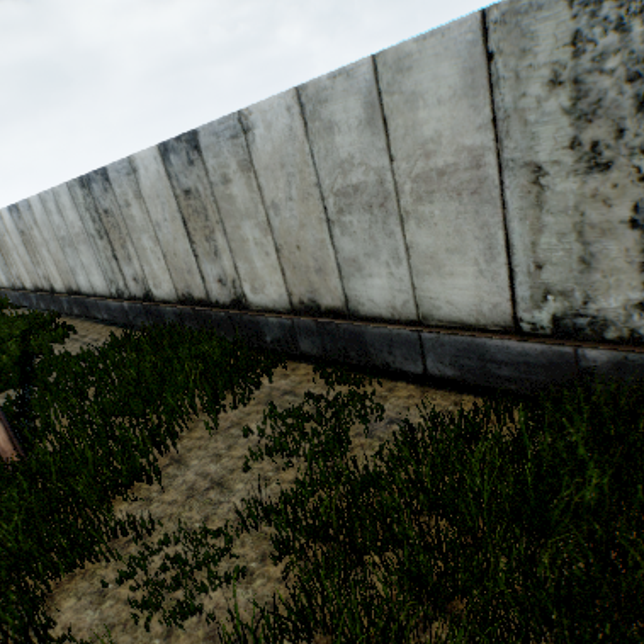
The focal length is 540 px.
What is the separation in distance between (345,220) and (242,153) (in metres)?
2.04

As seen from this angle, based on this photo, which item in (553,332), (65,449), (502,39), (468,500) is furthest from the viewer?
(65,449)

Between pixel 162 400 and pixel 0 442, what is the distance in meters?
2.28

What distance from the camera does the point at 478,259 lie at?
5.86 m

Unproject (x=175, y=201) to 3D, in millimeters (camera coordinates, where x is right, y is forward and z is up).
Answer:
(-2608, 9725, 2101)

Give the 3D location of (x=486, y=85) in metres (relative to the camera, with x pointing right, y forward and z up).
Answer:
(1.43, 5.17, 2.04)

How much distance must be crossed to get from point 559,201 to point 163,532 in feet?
16.1

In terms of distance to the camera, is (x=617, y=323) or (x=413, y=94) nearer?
(x=617, y=323)

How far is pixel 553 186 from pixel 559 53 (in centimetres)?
101

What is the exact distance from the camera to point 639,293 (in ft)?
16.0

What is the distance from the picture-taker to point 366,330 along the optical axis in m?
7.42

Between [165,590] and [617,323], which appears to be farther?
[617,323]

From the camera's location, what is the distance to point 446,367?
666 centimetres

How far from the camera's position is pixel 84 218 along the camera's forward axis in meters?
13.1

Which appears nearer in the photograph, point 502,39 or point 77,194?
point 502,39

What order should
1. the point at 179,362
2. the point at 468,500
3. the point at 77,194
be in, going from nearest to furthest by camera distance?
the point at 468,500 < the point at 179,362 < the point at 77,194

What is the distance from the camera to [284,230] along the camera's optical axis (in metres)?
7.90

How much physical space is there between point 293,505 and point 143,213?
786cm

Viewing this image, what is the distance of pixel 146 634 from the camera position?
406cm

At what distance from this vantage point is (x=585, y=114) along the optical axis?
4703 mm

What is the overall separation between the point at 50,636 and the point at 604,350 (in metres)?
5.50

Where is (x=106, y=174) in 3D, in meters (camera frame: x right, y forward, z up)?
(-4.48, 11.29, 3.01)

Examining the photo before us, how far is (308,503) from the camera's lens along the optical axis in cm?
526
